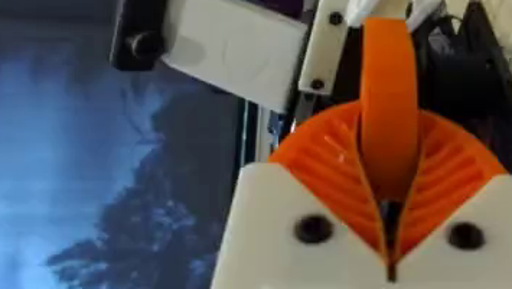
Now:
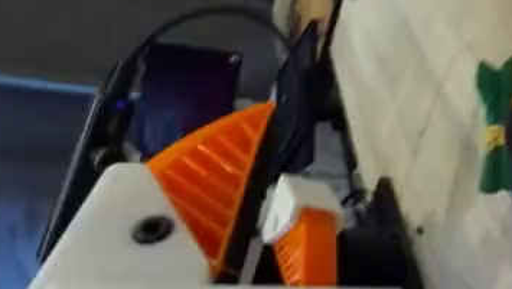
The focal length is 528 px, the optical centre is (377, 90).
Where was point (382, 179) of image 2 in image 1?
[473, 3]
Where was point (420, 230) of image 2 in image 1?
out of view
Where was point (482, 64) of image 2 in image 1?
out of view
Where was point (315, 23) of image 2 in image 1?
out of view
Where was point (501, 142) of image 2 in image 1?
out of view
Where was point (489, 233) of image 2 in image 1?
out of view
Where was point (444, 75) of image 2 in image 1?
out of view
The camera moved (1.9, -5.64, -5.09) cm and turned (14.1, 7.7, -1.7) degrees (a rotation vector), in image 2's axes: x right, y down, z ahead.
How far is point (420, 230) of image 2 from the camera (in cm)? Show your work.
Match in image 1: out of view, so can't triangulate
Depth by eye: about 52.9 cm
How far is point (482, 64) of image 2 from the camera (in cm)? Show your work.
Match in image 1: out of view, so can't triangulate
Depth by eye: about 40.2 cm
